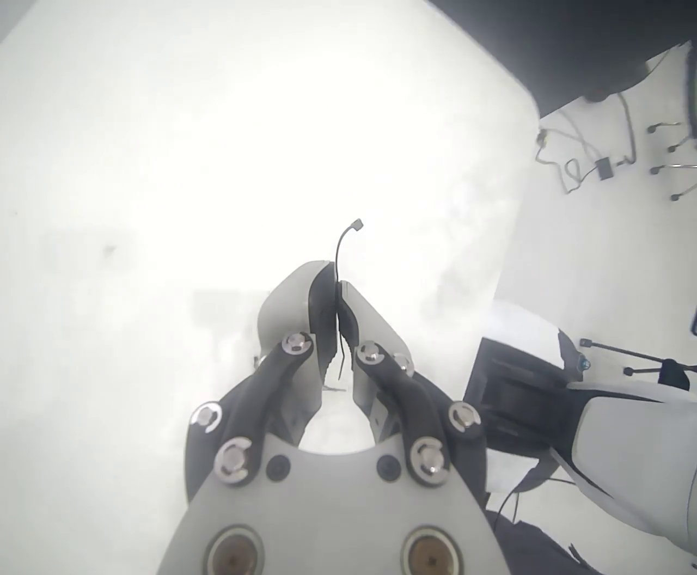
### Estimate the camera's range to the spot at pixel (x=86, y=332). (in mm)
~210mm.

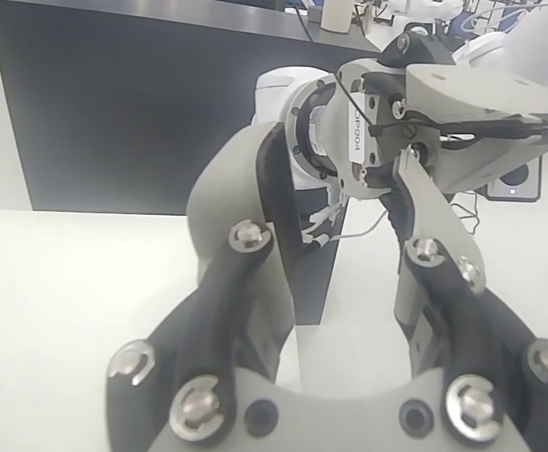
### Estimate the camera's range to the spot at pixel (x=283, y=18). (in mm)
~906mm.

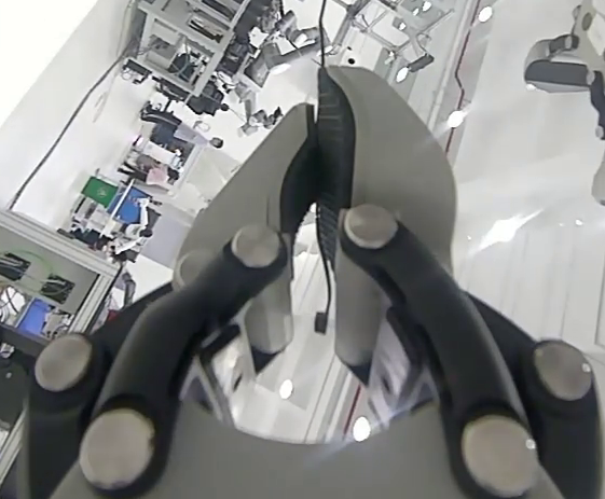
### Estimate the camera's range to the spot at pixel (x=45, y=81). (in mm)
~2977mm.

